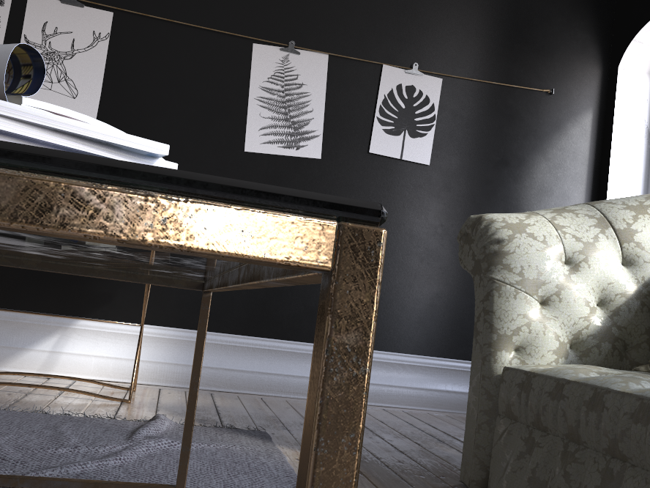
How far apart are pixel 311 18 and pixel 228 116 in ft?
2.65

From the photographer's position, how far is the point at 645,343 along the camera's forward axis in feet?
7.13

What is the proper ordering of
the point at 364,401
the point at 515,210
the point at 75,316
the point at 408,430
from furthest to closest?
1. the point at 515,210
2. the point at 75,316
3. the point at 408,430
4. the point at 364,401

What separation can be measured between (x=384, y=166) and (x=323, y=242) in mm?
3807

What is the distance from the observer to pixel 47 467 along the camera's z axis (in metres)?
1.75

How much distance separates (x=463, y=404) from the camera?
4.00 meters

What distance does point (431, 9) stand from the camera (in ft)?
13.8

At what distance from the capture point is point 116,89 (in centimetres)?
372

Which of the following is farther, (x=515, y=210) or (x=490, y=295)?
(x=515, y=210)

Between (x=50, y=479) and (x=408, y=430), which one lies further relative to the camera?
(x=408, y=430)

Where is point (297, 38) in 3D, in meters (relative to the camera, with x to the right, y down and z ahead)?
(-0.17, -1.25, 3.99)

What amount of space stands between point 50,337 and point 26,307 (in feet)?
0.69

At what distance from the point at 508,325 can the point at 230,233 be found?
76.4 inches

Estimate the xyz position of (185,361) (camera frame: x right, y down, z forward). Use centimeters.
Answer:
(-79, 67, 367)

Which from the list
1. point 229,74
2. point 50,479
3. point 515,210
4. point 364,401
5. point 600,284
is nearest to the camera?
point 364,401

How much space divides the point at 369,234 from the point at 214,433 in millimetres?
2329

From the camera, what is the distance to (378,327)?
396 cm

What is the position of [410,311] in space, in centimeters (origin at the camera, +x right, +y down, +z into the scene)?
(53, 42, 402)

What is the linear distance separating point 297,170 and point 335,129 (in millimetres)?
354

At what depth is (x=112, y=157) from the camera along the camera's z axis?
22.5 inches

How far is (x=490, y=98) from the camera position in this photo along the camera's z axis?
425cm

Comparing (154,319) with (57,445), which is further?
(154,319)

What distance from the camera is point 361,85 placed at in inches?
160
